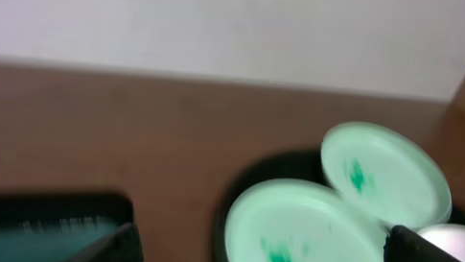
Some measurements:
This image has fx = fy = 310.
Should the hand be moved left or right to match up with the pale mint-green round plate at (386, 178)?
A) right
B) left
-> A) right
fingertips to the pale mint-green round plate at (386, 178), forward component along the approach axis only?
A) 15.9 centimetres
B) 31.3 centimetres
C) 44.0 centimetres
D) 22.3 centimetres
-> B) 31.3 centimetres
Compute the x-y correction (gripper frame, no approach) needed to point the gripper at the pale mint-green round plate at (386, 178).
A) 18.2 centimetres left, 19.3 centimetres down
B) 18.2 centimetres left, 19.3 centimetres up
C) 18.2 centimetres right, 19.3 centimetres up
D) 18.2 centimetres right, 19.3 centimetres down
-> D) 18.2 centimetres right, 19.3 centimetres down
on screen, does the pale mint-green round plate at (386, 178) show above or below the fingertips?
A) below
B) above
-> B) above
